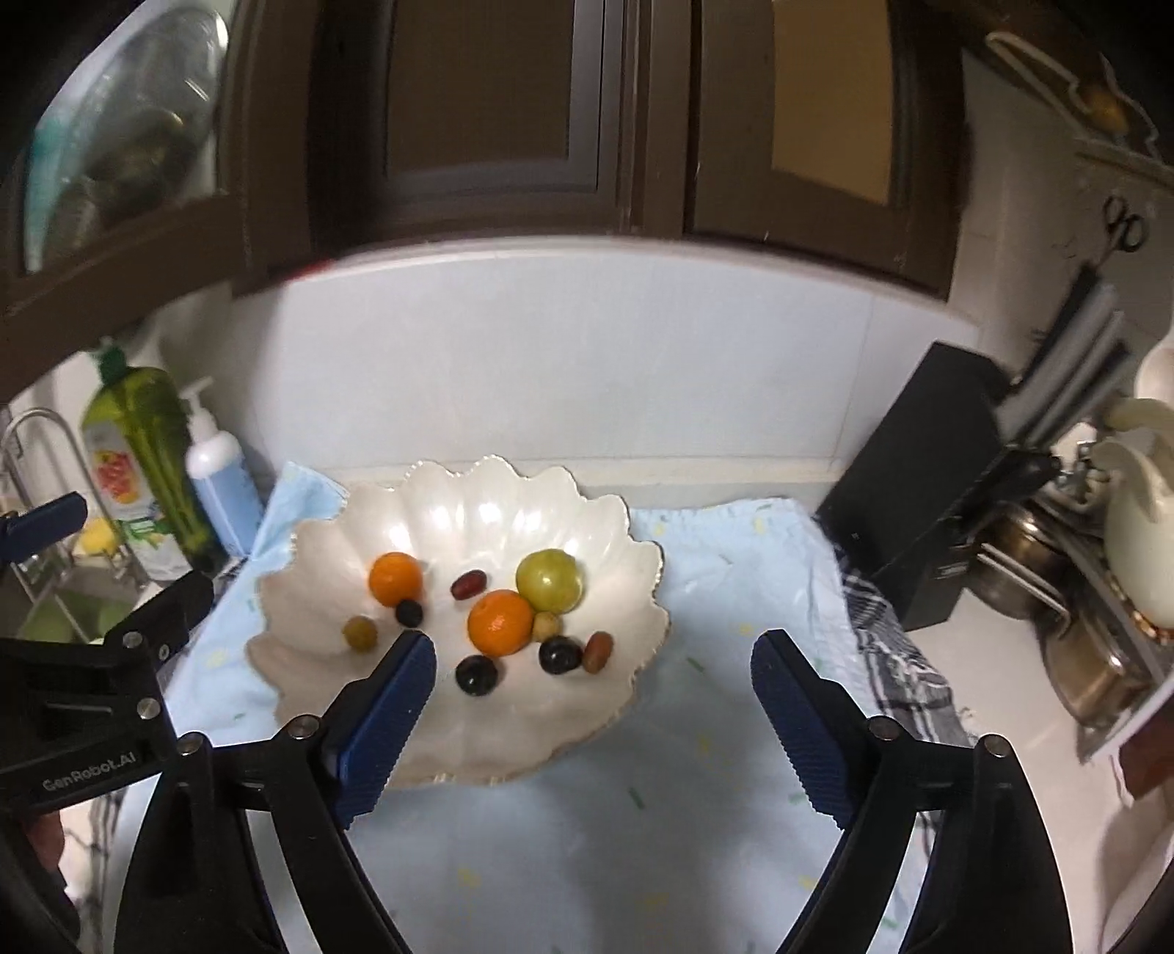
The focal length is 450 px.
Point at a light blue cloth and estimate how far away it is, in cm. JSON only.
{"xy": [674, 833], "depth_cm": 20.4}
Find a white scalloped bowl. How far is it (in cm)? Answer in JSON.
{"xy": [483, 518], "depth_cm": 38.1}
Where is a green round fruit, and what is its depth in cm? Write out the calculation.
Position in the image: (548, 581)
Edge pixels: (515, 581), (582, 581)
Size in the image = 582 - 515 = 67 px
Real size ~ 4.7 cm
Depth = focal length * real size / size in the image = 450 * 4.7 / 67 = 31.6 cm
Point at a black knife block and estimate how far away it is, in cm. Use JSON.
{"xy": [899, 508], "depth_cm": 31.2}
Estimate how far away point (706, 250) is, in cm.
33.9
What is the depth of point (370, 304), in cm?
30.5
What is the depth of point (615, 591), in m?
0.312
